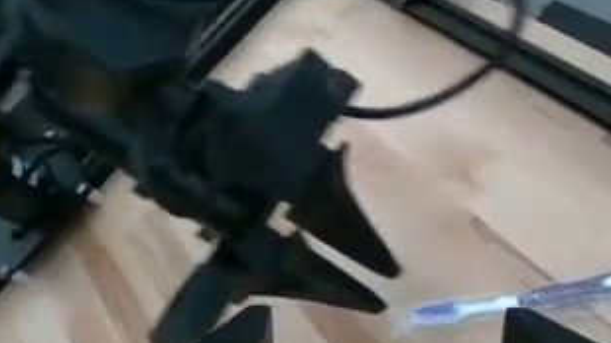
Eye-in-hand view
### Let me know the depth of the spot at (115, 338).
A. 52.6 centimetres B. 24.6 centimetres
A

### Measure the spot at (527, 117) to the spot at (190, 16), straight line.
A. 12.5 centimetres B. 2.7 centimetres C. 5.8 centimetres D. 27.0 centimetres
D

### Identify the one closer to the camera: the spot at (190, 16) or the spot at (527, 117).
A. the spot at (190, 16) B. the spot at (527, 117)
A

